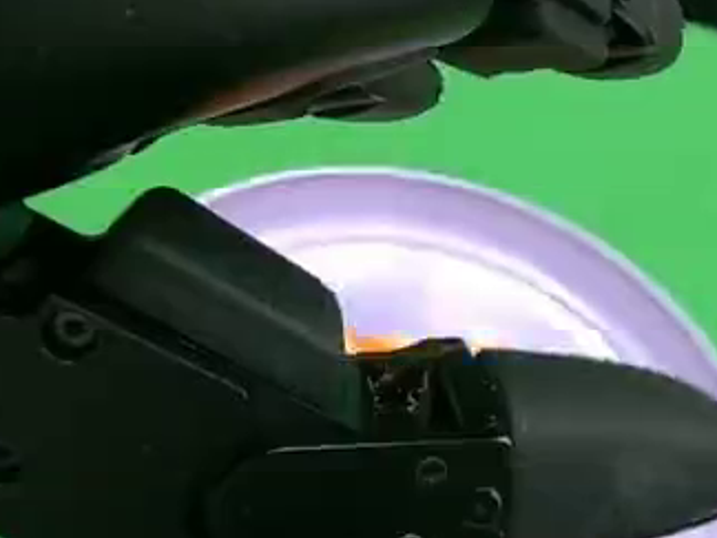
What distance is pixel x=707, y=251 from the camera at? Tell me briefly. Approximately 33.9 centimetres.
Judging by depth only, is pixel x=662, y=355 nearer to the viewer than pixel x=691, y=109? yes
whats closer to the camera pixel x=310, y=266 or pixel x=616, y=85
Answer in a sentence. The closer one is pixel x=310, y=266.
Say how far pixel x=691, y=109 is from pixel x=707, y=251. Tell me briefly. About 10.7 centimetres.
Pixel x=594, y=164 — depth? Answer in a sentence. Its depth is about 36.5 centimetres.
